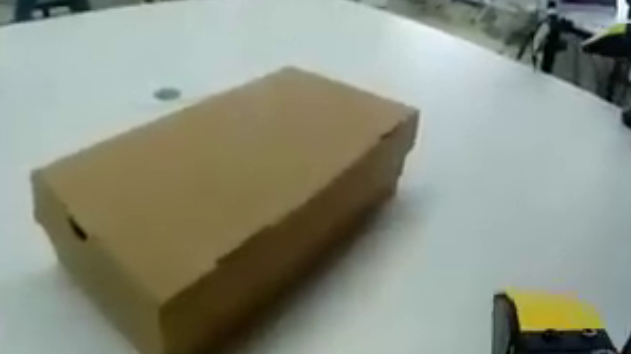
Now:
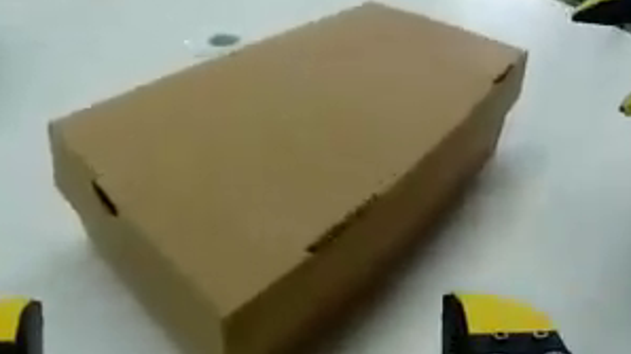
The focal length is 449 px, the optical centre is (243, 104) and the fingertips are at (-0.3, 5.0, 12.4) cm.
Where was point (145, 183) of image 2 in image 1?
[110, 218]
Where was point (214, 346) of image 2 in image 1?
[154, 332]
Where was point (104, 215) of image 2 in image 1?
[75, 241]
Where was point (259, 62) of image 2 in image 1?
[192, 124]
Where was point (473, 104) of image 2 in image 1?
[358, 157]
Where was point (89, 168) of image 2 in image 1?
[66, 207]
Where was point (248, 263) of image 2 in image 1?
[178, 270]
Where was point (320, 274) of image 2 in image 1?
[230, 281]
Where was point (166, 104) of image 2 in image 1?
[121, 159]
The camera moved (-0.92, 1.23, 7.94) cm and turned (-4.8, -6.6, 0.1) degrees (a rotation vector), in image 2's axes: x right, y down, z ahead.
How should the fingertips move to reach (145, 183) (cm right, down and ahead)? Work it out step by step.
In image 1: (110, 218)
Lens distortion: too large to triangulate
Depth by eye ≈ 18.4 cm
Right of the camera = (x - centre x) * depth / focal length = (145 - 243) * 18.4 / 449 = -4.0 cm
Down from the camera = (y - centre y) * depth / focal length = (183 - 104) * 18.4 / 449 = 3.2 cm
Offset = (right, down, depth) - fingertips = (-4.0, 3.2, 18.4) - (-0.3, 5.0, 12.4) = (-3.7, -1.8, 6.0) cm
Between the fingers? no
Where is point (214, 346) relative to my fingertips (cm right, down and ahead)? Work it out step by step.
In image 1: (154, 332)
Lens distortion: too large to triangulate
Depth by eye ≈ 14.7 cm
Right of the camera ≈ -1.0 cm
Down from the camera ≈ 8.9 cm
Offset = (right, down, depth) - fingertips = (-1.0, 8.9, 14.7) - (-0.3, 5.0, 12.4) = (-0.7, 3.9, 2.3) cm
Between the fingers? no
